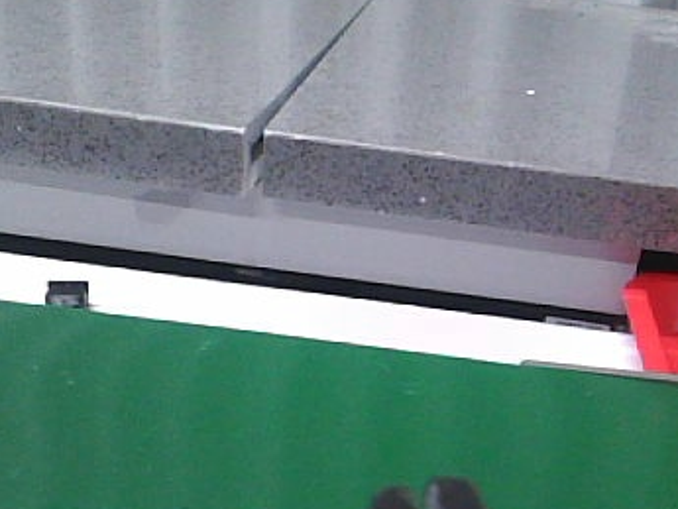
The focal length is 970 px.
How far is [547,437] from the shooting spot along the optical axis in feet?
1.086

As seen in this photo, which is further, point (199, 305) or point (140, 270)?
point (140, 270)

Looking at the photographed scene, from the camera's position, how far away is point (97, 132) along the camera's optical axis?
0.546 meters

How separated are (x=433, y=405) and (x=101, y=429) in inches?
4.46

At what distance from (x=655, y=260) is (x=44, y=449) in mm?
362

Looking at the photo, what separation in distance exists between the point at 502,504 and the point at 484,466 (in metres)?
0.019

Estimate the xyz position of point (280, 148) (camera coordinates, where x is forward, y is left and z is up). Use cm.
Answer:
(54.0, 3.2, 5.8)

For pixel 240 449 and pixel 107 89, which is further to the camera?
pixel 107 89

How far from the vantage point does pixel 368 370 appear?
364 mm

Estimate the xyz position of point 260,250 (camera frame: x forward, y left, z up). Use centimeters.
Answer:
(58.9, 4.7, 0.2)

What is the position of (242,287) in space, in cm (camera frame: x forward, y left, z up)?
(57.9, 5.7, -2.0)

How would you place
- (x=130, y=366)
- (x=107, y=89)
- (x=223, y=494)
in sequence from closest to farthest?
(x=223, y=494) → (x=130, y=366) → (x=107, y=89)

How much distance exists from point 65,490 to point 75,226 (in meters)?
0.321

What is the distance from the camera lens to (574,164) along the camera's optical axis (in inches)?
20.90

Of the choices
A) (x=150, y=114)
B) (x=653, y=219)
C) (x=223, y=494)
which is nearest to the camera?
(x=223, y=494)

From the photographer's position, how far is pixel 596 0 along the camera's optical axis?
1.043 metres

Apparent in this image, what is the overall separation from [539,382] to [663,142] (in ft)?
0.894

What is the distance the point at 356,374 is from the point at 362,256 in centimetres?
22.2

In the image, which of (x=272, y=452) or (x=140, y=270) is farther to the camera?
(x=140, y=270)

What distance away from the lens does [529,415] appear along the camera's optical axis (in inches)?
13.50

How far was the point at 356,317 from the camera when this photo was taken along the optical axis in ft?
1.819

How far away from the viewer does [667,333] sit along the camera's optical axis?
548 millimetres

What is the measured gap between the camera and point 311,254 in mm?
584
